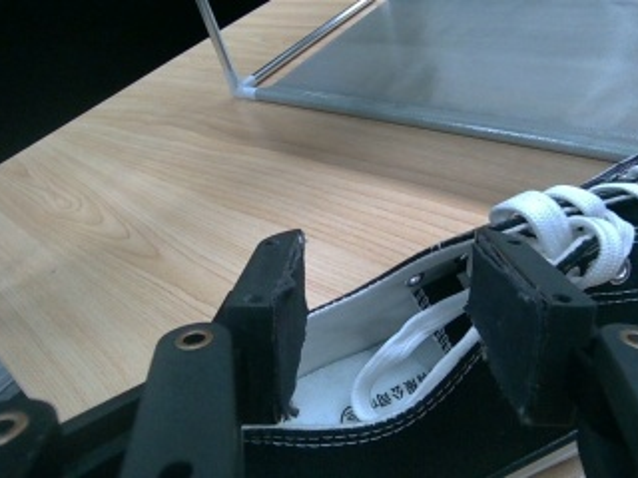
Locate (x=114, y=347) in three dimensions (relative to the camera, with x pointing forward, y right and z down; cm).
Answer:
(24.6, -11.1, 6.0)

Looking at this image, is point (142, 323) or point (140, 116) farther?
point (140, 116)

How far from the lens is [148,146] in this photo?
40.9 cm

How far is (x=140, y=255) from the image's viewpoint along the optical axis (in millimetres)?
297

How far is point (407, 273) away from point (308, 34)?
413mm

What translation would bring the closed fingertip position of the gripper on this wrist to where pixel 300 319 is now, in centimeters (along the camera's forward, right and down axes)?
(-1.8, -2.1, 1.1)

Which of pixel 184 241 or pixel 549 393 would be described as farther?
pixel 184 241

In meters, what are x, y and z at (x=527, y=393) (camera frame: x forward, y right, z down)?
(0.071, 0.035, 0.026)

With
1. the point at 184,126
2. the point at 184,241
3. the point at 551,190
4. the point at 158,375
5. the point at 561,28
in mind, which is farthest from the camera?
the point at 184,126

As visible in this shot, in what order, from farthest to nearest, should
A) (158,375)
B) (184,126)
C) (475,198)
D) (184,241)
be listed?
(184,126), (184,241), (475,198), (158,375)

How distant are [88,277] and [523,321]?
291 mm

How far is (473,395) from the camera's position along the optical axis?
114 mm

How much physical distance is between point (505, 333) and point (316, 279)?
0.539 feet

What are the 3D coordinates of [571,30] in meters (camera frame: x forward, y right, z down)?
(0.348, 0.213, -0.176)

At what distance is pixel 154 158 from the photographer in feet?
1.277

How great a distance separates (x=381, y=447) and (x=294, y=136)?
278 millimetres

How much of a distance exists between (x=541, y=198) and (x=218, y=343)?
0.304 ft

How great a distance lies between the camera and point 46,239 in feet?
1.123

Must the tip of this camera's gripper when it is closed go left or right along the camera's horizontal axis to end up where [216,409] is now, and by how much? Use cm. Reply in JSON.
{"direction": "left", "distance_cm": 3.1}

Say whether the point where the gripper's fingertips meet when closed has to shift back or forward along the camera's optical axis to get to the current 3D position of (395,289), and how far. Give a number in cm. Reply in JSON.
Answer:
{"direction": "forward", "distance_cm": 3.5}

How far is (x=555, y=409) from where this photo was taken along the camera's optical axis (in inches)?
2.74

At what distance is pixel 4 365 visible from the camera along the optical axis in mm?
261

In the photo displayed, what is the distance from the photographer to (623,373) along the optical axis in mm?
56

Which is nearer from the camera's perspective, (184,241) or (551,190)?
(551,190)

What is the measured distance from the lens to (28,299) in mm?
298

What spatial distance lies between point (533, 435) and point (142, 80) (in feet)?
1.837

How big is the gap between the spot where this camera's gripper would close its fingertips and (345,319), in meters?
0.046
